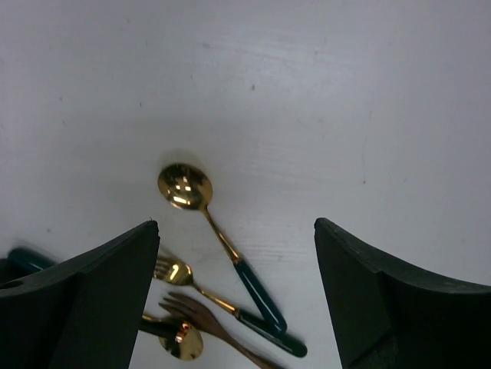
[request] Loading items starting from the right side of the image, is the dark handle at (x=259, y=294) loaded after or before the gold fork at (x=173, y=270)?
[reply] Before.
[request] With x increasing toward the image's left edge, which of the gold fork at (x=173, y=270) or the dark handle at (x=259, y=294) has the larger x?
[reply] The gold fork.
